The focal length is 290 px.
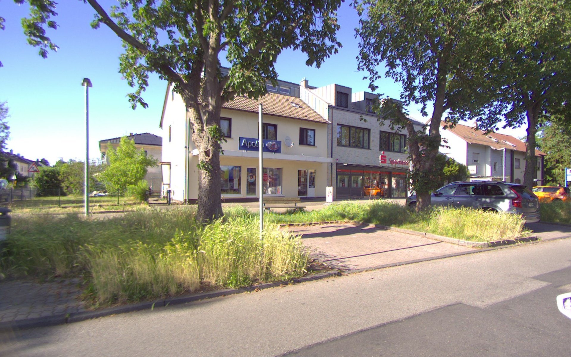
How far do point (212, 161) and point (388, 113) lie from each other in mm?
8340

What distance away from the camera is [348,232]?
8917mm

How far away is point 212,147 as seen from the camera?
7.01 metres

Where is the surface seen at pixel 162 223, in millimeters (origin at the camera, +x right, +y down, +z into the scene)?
(-2417, 789, 5655)

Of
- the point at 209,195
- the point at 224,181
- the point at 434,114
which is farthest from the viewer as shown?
the point at 224,181

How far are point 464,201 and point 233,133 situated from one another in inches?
552

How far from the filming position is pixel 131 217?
6897 millimetres

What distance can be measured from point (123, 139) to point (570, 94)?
3236cm

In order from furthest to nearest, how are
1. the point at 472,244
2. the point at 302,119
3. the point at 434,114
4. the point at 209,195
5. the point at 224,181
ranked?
the point at 302,119
the point at 224,181
the point at 434,114
the point at 472,244
the point at 209,195

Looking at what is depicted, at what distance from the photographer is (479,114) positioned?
52.9 ft

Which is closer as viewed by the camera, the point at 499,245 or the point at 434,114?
the point at 499,245

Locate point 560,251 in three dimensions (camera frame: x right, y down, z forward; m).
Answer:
(6.44, 1.60, 6.90)

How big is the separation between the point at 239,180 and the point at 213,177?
1317cm

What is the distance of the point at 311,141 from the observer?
77.9ft

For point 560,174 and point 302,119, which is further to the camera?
point 560,174

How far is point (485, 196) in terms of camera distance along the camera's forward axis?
1083 centimetres

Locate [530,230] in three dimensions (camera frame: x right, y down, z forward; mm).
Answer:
(8614, 1697, 10409)

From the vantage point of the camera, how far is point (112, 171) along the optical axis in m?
24.3

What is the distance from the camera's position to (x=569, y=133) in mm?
25154

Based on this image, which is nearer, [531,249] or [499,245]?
[531,249]

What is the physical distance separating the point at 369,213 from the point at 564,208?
376 inches

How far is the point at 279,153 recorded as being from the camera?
2002cm

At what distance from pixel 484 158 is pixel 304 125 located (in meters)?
28.8
